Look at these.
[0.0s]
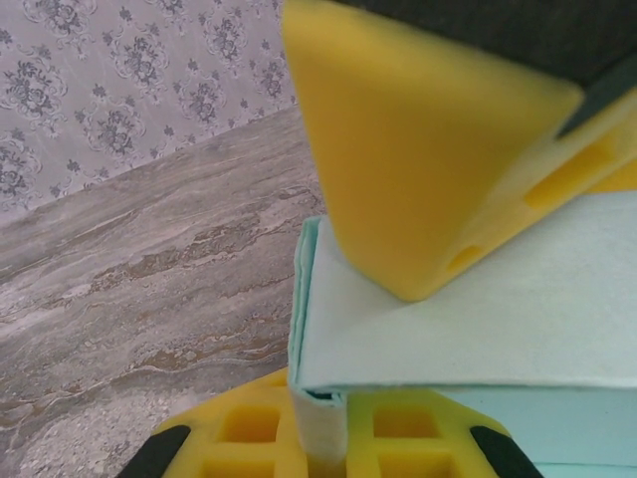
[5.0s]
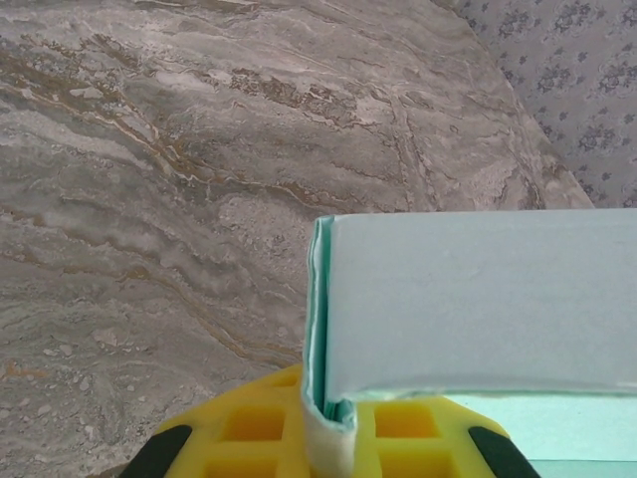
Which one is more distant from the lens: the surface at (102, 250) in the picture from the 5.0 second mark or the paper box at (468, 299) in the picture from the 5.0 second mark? The surface at (102, 250) in the picture from the 5.0 second mark
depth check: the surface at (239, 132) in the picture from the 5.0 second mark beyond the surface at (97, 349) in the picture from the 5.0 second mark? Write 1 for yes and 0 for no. 1
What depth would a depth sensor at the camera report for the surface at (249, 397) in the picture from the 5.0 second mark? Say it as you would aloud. Seven centimetres
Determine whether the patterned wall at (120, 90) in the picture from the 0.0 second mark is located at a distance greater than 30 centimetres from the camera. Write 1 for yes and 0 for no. 1
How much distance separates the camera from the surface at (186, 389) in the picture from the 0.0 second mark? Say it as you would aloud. Seventeen centimetres
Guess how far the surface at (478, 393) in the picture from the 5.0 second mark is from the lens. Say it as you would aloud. Six centimetres
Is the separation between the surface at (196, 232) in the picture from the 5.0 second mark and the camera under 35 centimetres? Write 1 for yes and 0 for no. 1
